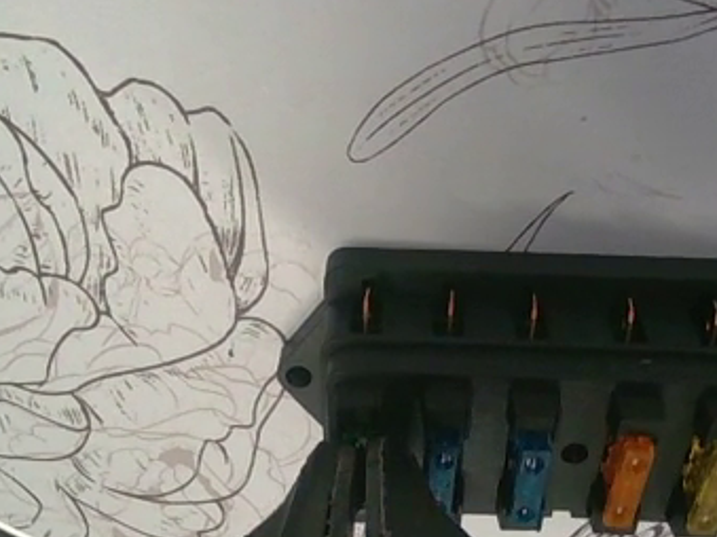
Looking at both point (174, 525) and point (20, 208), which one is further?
point (174, 525)

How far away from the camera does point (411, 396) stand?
144 mm

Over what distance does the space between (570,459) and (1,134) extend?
11.9cm

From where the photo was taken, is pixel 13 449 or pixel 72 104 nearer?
pixel 72 104

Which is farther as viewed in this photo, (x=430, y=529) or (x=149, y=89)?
(x=149, y=89)

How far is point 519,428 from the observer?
138 mm

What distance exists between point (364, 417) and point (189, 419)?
61mm

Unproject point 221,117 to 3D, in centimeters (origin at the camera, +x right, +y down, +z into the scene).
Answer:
(-2.4, -2.6, 15.0)

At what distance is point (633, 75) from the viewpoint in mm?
141

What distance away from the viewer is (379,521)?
0.10 m

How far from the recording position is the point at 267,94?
147mm

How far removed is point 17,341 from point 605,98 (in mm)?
129

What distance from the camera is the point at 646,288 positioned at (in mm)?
151

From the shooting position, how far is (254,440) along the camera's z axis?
189mm

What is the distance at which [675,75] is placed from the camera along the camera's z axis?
14.1 cm

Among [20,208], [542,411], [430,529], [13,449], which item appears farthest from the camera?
[13,449]

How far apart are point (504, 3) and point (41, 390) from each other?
0.13 metres

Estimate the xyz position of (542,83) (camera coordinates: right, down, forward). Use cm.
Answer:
(3.1, -3.1, 14.3)

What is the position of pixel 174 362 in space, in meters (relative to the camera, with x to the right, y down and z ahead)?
(-0.040, 0.020, 0.179)

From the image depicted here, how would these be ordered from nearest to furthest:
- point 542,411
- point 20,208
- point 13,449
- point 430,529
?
point 430,529, point 542,411, point 20,208, point 13,449

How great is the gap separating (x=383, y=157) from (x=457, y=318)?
3.2cm

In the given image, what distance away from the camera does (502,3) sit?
0.14 m

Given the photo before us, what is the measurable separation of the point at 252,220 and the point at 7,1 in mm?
55
